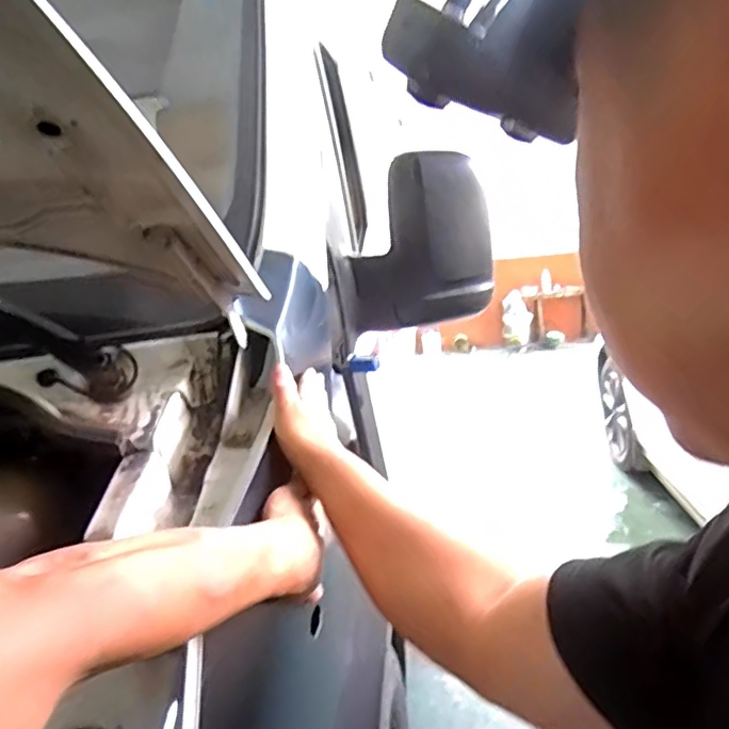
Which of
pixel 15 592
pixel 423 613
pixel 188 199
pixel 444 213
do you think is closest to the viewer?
pixel 15 592

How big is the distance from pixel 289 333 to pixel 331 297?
29.1 centimetres

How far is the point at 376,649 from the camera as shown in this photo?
0.861 metres

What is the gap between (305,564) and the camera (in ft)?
1.641

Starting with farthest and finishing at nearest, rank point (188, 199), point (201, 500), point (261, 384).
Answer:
point (261, 384), point (201, 500), point (188, 199)

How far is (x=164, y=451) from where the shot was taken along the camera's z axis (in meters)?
0.636

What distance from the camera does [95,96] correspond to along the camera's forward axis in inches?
17.07

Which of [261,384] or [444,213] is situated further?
[444,213]

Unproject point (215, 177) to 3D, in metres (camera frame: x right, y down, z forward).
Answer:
(-0.360, -0.453, 1.520)

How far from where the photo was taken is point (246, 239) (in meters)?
0.842

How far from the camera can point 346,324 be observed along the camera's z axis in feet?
3.448

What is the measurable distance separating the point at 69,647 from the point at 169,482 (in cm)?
34.7

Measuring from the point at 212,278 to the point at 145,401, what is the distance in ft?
0.500

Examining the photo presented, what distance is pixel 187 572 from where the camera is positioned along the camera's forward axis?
1.185 feet

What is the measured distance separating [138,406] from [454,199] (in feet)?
1.952

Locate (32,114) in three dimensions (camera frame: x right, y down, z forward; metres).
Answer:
(-0.234, -0.176, 0.443)

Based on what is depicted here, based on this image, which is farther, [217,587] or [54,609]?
[217,587]

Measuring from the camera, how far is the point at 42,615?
0.286m

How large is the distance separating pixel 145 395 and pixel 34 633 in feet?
1.383

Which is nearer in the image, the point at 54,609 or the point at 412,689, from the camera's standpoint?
the point at 54,609

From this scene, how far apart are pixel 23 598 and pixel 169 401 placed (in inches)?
15.77

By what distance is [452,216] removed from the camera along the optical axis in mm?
1014

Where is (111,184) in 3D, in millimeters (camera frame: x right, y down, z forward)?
(-212, -150, 526)
